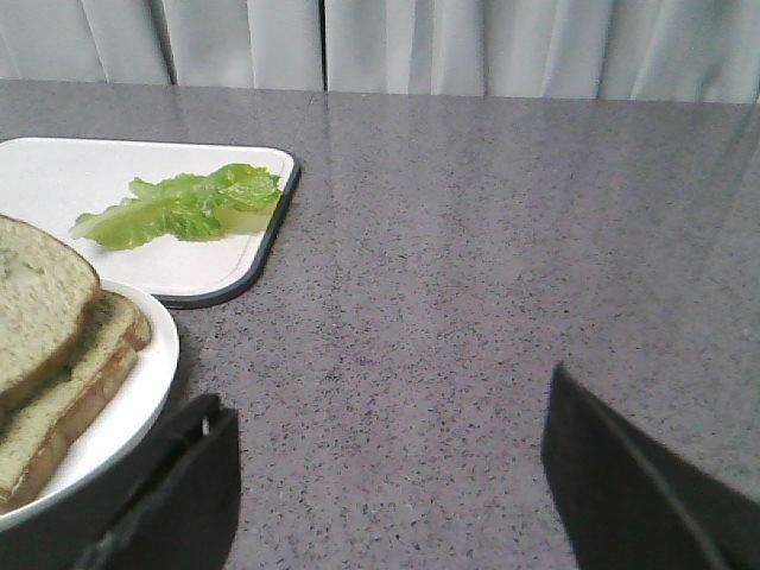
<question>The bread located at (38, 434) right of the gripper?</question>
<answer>no</answer>
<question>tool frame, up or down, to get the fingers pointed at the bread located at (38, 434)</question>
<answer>In gripper coordinates, the vertical direction toward the bread located at (38, 434) is down.</answer>
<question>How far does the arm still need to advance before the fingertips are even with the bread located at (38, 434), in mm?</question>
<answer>Measured along the approach axis, the fingertips are short of the bread located at (38, 434) by 142 mm.</answer>
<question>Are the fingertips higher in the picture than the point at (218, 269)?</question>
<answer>No.</answer>
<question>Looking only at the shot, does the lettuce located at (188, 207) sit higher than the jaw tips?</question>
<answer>Yes.</answer>
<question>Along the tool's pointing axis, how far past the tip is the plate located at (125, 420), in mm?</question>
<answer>Moving straight along its axis, the tool tip reaches the level of the plate located at (125, 420) after 167 mm.</answer>
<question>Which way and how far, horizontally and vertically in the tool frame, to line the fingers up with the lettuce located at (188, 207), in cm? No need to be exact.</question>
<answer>The in-plane displacement from the gripper axis to the lettuce located at (188, 207) amounts to 16 cm to the left and 5 cm down.</answer>
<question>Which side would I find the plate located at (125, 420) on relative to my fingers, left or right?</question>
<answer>The plate located at (125, 420) is positioned to the gripper's left.</answer>
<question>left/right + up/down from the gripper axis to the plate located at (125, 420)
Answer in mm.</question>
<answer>To line the gripper up with the plate located at (125, 420) in its own frame, it should move 138 mm to the left and 114 mm down.</answer>
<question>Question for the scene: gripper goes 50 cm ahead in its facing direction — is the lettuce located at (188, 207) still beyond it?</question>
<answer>no</answer>
